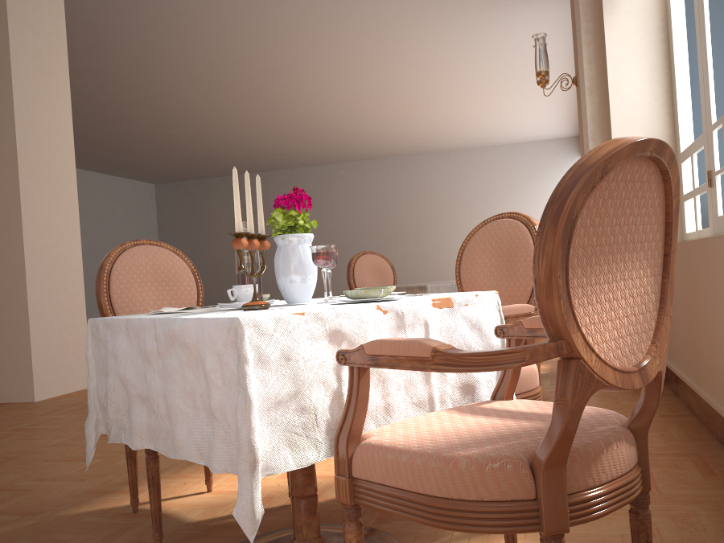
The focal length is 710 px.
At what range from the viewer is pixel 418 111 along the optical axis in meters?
14.3

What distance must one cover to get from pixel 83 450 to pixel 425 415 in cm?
251

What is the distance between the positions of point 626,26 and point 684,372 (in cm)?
208

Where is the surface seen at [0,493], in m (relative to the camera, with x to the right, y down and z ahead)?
(-1.40, 0.86, 2.77)

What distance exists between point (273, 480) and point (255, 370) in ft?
4.81

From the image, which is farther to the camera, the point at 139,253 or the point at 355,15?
the point at 355,15

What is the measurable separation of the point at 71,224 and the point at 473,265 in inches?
169

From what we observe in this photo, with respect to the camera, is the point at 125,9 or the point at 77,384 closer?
the point at 77,384

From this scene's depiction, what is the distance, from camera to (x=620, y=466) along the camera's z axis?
122 centimetres

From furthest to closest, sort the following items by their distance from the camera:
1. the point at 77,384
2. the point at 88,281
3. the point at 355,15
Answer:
the point at 88,281 → the point at 355,15 → the point at 77,384

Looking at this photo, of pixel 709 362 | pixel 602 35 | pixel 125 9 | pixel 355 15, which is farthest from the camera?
pixel 355 15

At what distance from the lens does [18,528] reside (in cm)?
232

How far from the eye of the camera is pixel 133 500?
2.39 m

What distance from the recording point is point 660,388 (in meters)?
1.27

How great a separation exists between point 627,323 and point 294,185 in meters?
19.4

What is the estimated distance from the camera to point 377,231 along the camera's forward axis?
773 inches

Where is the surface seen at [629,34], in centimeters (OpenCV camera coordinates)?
(157, -139, 420)

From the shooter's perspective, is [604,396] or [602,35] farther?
[602,35]

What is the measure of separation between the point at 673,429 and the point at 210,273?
1888 centimetres

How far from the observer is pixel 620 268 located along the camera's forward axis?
1.19 m

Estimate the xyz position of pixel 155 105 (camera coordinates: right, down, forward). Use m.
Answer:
(-3.60, -2.89, 12.51)

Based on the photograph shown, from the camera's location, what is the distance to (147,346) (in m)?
1.62

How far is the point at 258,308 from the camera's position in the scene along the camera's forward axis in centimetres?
161
